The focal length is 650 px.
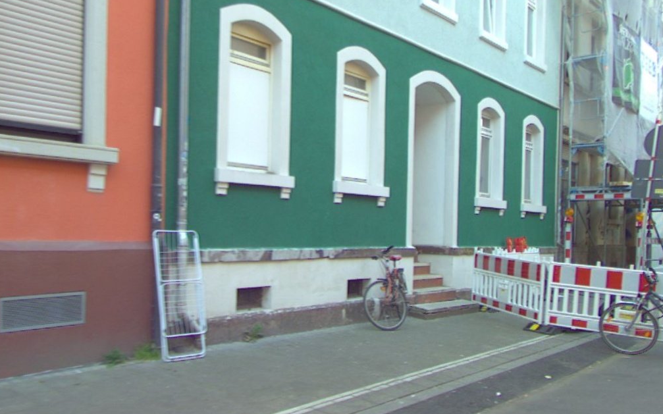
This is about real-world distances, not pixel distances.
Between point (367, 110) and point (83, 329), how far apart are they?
5915 mm

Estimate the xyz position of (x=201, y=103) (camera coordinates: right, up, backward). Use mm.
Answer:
(-1458, 1113, -7220)

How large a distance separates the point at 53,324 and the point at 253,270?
2.81m

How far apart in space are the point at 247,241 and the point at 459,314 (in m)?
4.70

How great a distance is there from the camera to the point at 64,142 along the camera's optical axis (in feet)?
18.5

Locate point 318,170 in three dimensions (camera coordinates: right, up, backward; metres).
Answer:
(-0.19, 0.47, -9.04)

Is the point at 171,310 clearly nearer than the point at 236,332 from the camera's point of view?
Yes

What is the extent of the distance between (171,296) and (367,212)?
4003mm

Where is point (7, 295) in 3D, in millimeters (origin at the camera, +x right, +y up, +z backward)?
(-2752, -721, -5200)

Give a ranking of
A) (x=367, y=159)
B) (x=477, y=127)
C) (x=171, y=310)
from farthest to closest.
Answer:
(x=477, y=127), (x=367, y=159), (x=171, y=310)

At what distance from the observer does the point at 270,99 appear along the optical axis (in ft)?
27.8

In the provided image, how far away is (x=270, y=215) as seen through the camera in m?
8.21

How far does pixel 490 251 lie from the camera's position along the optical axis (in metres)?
12.1

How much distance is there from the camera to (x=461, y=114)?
12.6m

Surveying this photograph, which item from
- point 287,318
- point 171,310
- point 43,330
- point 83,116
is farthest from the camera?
point 287,318

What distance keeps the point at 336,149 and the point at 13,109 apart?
4803mm

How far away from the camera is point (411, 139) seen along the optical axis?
1111 centimetres

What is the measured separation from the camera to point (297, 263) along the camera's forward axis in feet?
28.3

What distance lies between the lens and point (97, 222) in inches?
240

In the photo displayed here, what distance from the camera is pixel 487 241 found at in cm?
1349

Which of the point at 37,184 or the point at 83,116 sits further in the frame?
the point at 83,116

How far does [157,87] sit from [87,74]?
2.49 ft

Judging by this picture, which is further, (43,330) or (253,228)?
(253,228)
